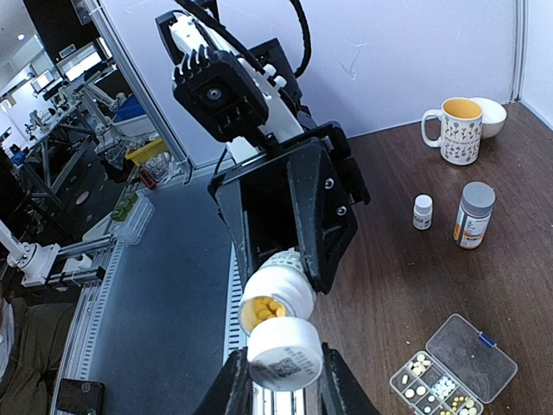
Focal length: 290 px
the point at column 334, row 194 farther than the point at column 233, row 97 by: 27 mm.
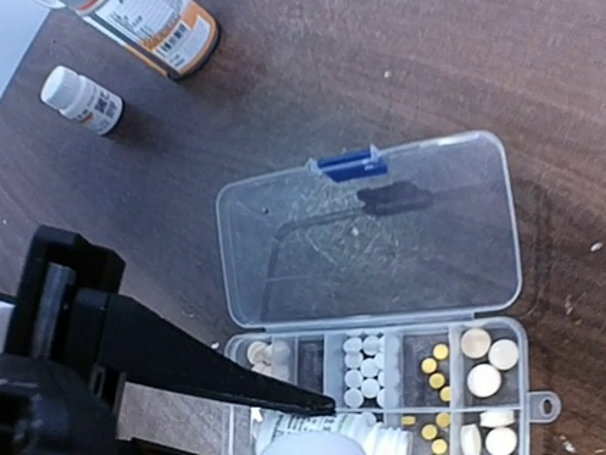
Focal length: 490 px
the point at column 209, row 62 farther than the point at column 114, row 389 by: 155 mm.
